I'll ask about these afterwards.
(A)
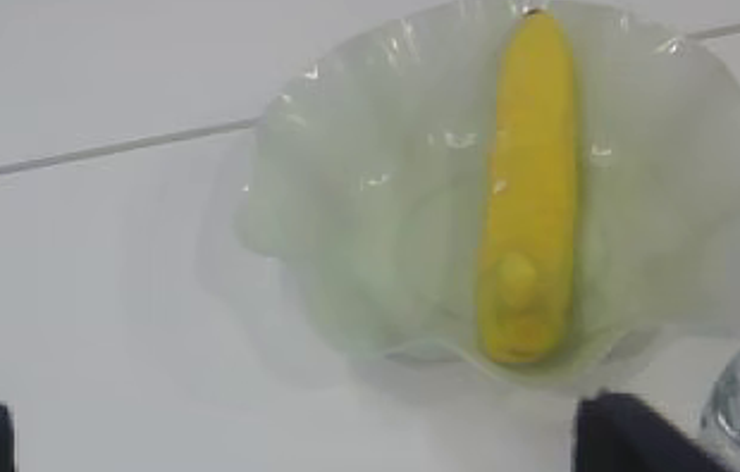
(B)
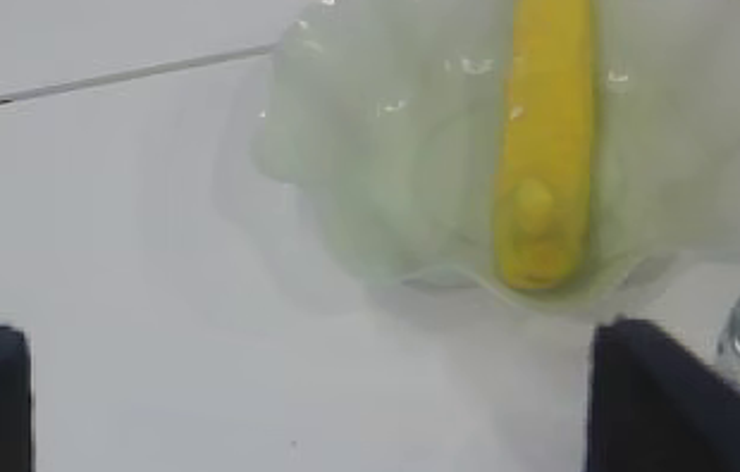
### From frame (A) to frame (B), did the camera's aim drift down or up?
down

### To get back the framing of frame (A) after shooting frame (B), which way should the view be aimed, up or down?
up

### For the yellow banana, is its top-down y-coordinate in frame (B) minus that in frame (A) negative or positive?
negative

